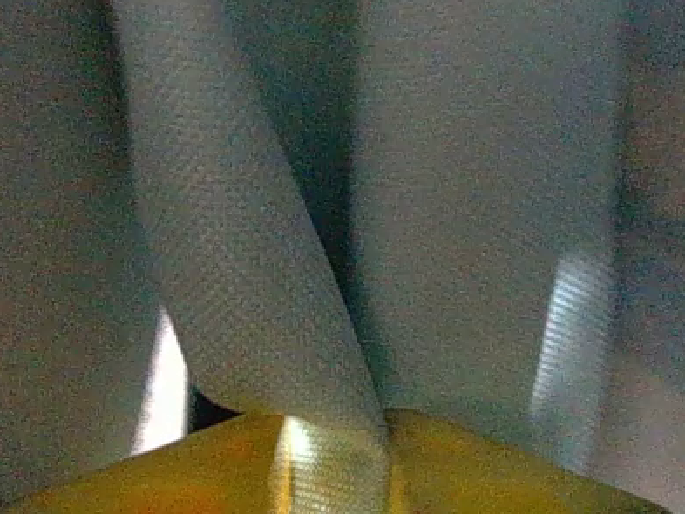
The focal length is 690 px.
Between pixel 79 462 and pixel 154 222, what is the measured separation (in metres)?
0.035

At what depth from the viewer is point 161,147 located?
0.087m

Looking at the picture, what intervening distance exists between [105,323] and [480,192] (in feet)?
0.187

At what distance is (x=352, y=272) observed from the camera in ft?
0.344

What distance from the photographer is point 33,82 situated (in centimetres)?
8.6

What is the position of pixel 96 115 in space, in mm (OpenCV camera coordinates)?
(-35, -20, 94)

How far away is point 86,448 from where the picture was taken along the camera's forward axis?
96 millimetres

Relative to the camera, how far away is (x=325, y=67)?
0.103 m

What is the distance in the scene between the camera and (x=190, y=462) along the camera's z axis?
0.076 meters

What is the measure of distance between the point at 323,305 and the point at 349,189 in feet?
0.075

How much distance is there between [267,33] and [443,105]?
0.089 feet

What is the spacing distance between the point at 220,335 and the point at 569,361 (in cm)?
5.4

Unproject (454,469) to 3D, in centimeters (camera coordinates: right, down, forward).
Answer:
(1.2, 2.3, 7.6)

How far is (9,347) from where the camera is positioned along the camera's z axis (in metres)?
0.086

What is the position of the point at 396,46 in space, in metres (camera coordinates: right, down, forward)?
(0.008, -0.030, 0.094)

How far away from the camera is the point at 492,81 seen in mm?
95

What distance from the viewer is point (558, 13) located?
9.6cm

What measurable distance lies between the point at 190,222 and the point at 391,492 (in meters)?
0.041
